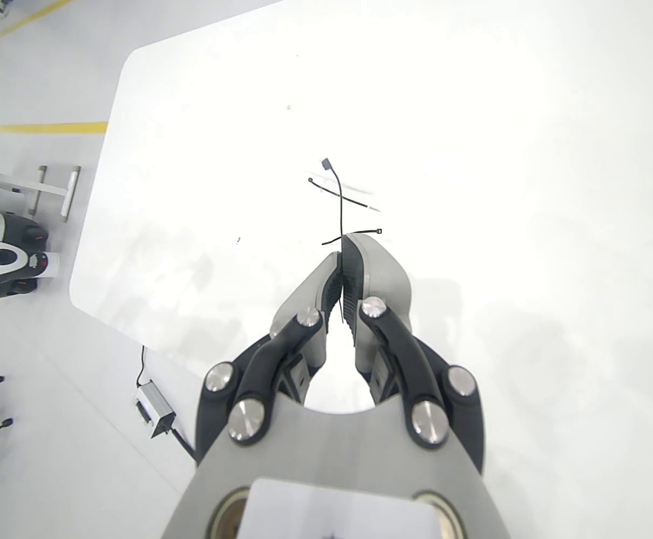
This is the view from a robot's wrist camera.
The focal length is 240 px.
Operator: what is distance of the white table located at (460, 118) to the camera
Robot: Maybe 231 mm.
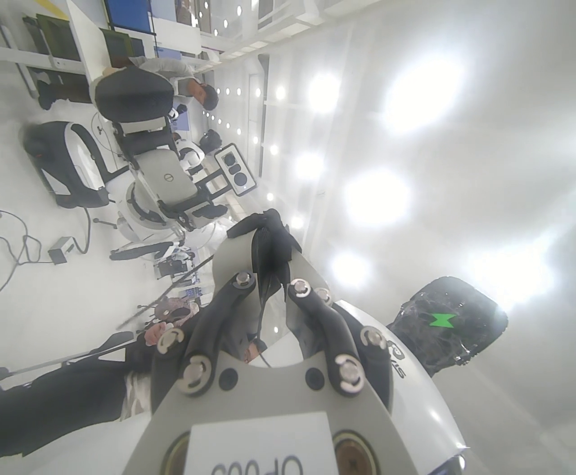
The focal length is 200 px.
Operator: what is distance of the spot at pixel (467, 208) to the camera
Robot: Maybe 2323 mm.
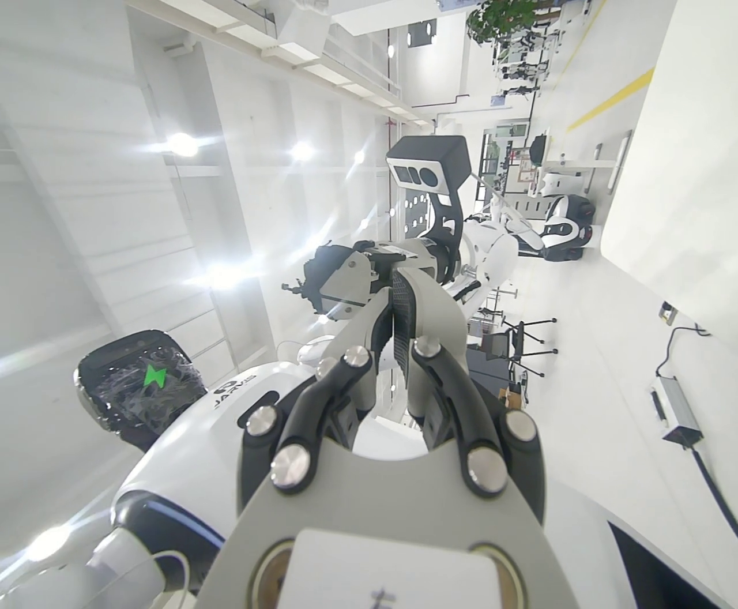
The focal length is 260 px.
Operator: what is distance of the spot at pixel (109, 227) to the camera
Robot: Maybe 3012 mm.
